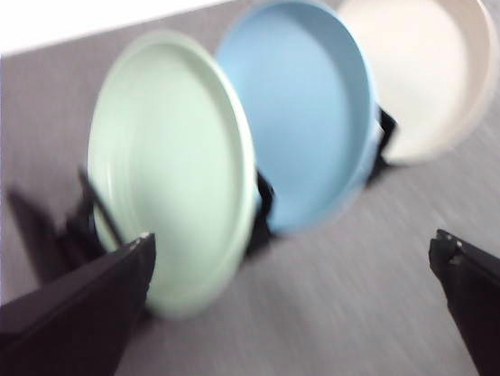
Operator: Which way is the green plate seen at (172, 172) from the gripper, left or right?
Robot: Left
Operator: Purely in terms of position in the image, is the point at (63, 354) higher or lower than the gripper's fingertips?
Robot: Lower
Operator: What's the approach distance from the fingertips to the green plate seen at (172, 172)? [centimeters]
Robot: 21.8 cm
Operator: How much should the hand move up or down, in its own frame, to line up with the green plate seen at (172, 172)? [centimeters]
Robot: 6.2 cm down
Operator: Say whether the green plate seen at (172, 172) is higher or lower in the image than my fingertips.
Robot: Higher
